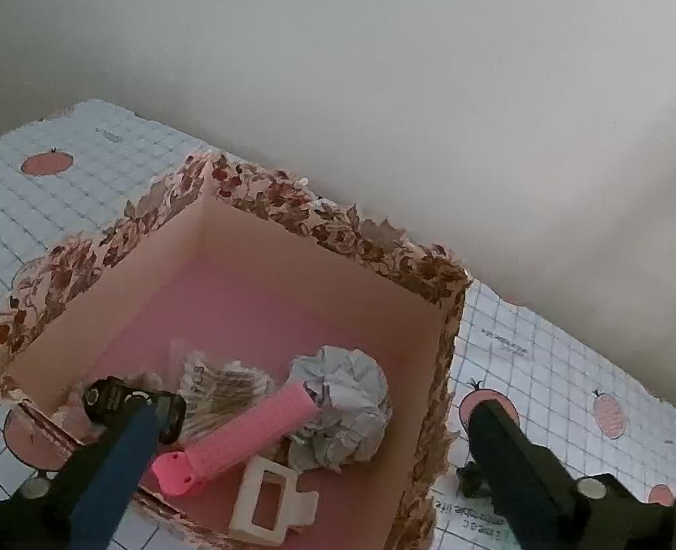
Judging from the image, how far is the spot at (605, 267) from the floral box at pixel (419, 266), in centimeters? Roughly is fine. Number only.
Answer: 35
Distance, the spot at (413, 477) to the spot at (316, 98), in centimeters? Roughly is fine. Number only.
Answer: 48
